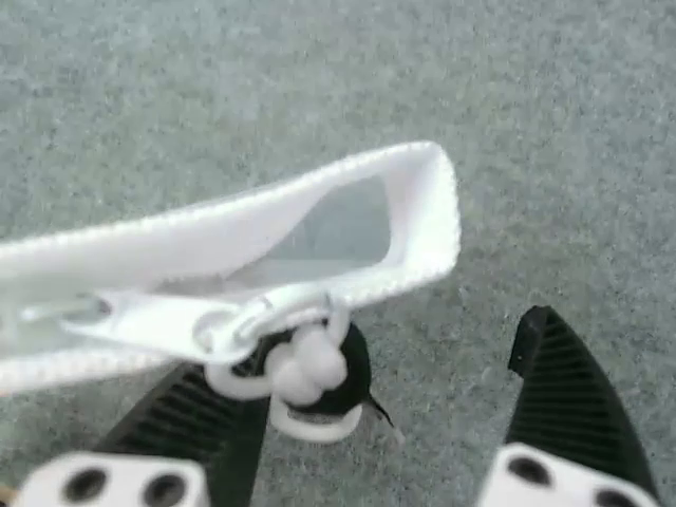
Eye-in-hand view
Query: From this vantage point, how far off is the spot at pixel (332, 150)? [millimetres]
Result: about 281 mm
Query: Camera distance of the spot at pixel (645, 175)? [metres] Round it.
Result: about 0.27 m
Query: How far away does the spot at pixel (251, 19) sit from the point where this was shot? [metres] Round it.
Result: about 0.30 m
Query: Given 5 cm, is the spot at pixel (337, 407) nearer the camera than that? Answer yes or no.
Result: no
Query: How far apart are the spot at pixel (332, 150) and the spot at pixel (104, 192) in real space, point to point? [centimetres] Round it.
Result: about 13 cm
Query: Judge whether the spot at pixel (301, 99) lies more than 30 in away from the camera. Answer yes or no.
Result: no
